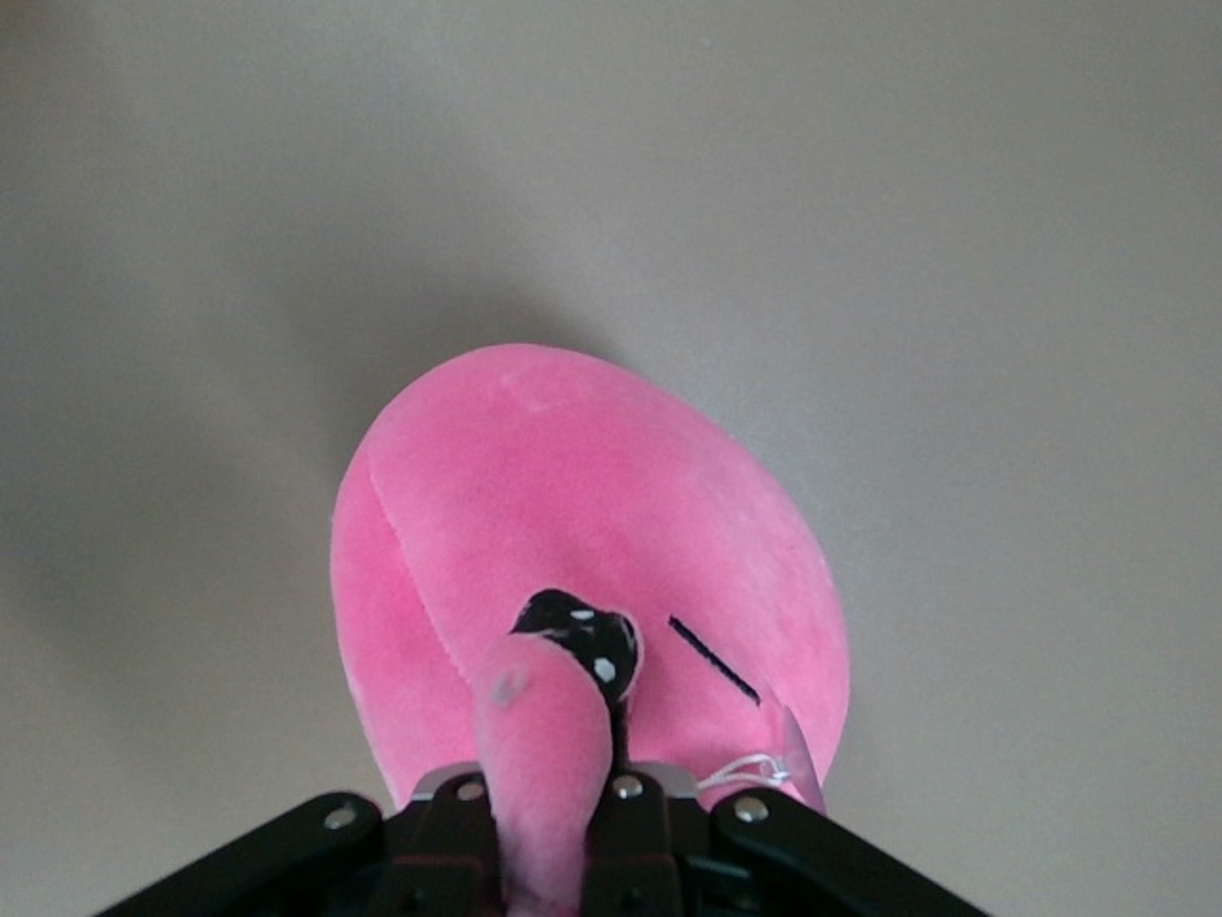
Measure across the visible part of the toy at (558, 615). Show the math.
Physical span ≈ 19.2 cm
Opposite edges: (356, 701), (800, 514)
Span in pixels = √((800 - 356)² + (701 - 514)²) = 482 px
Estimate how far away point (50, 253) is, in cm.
34.7
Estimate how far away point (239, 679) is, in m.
0.363
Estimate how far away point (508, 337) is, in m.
0.348
